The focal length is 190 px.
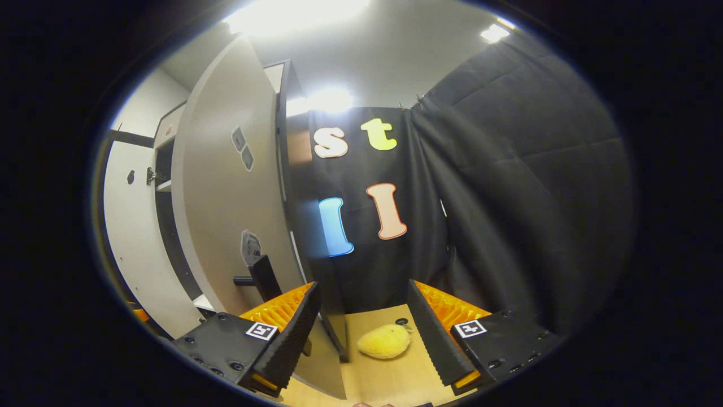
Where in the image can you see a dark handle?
(262, 277)

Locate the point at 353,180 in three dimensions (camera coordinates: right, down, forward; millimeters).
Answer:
(-45, -164, 924)

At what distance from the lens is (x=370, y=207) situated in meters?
0.908

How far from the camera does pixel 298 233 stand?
320 mm

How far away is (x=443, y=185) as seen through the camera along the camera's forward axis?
35.25 inches

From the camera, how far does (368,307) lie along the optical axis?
2.740 ft

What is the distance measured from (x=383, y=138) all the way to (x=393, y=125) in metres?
0.164

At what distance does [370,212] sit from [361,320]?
636mm

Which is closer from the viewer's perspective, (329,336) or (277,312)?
(277,312)

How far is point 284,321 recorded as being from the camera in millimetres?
78

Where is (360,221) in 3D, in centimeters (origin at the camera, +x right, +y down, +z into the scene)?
(-1.2, 7.8, 88.1)

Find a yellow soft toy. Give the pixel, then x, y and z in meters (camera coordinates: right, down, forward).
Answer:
(385, 341), at (0.076, 0.499, 0.439)

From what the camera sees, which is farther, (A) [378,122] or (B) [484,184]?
(A) [378,122]

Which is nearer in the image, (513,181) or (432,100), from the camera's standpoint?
(513,181)

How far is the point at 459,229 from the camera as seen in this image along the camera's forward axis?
2.679 ft

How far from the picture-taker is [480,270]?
66.6 cm

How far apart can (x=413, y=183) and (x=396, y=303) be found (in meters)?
0.780

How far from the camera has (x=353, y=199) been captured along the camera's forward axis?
0.897 meters

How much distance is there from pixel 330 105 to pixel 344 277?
48.16 inches
